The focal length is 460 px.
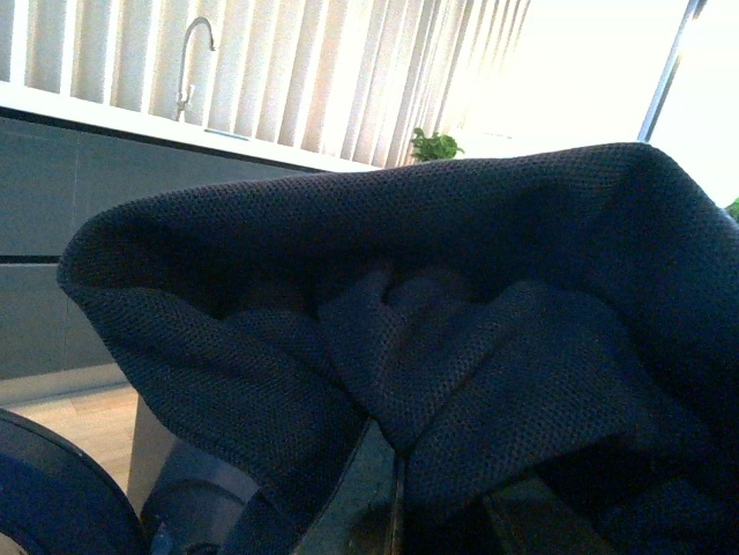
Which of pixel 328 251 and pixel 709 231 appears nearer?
pixel 709 231

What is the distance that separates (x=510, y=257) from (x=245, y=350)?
0.050 m

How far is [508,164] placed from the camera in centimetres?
7.0

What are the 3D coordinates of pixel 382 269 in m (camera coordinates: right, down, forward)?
(0.002, -0.002, 0.084)

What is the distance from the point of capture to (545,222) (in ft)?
0.249

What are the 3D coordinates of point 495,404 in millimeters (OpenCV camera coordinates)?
(18, 18, 67)

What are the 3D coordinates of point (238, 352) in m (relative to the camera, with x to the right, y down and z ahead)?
(-0.023, 0.012, 0.081)

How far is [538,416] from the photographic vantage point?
0.208 feet

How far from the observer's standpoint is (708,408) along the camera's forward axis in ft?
0.229

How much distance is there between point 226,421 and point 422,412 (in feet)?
0.114

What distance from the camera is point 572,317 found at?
77 mm

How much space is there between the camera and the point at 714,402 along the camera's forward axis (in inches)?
2.70

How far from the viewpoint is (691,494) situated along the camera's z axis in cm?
7.2

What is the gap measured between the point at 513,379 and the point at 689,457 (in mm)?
31

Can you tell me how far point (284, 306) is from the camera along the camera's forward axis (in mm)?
91

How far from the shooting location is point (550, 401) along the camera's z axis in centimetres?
6.5

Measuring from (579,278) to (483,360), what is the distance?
0.024 metres

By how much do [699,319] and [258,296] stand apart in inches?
2.91

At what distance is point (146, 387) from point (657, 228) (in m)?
0.086
